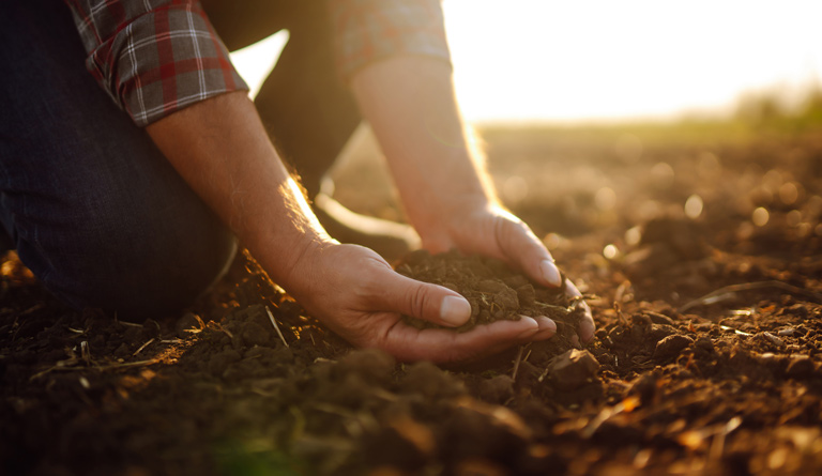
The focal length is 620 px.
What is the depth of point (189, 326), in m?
0.448
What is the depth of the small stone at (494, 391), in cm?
36.4
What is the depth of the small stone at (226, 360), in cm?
37.6
